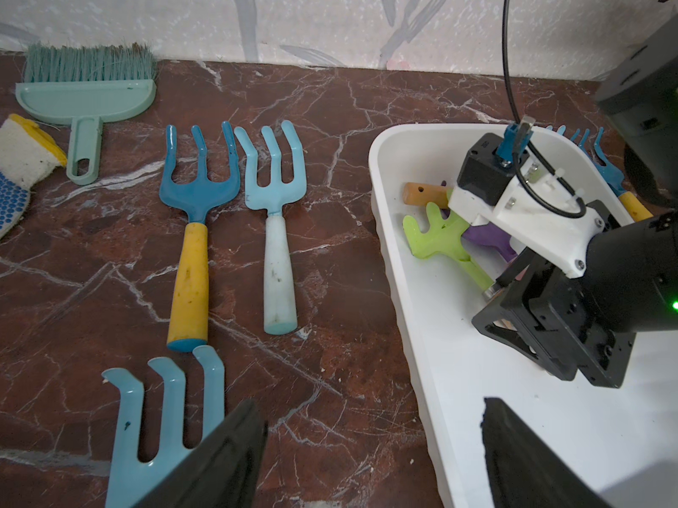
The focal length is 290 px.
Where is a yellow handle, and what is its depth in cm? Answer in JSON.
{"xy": [190, 297], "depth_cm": 21.5}
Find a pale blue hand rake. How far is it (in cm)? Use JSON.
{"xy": [269, 196], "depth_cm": 28.7}
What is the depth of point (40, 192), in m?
0.25
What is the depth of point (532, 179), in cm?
18.7
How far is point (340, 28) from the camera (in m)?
0.42
